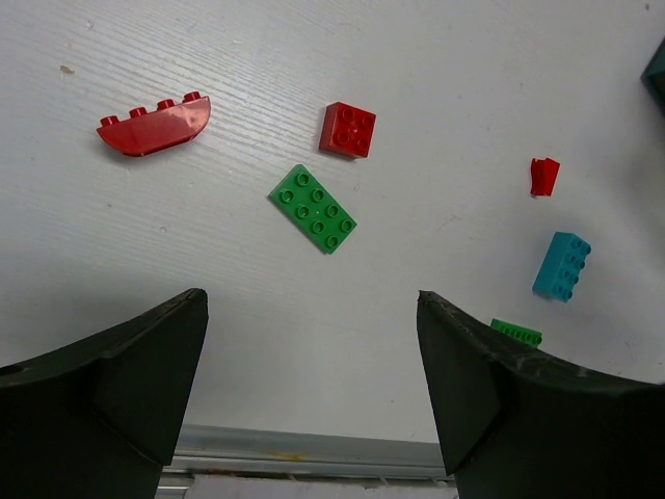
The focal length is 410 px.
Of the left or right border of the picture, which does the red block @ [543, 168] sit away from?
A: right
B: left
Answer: B
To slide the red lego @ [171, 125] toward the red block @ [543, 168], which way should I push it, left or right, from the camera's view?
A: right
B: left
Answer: A
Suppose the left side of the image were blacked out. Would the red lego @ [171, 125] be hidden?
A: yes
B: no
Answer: A
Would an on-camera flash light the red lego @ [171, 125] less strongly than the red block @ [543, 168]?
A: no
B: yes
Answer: A
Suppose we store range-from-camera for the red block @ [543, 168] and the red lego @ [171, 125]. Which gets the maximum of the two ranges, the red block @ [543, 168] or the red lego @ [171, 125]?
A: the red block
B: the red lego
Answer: A
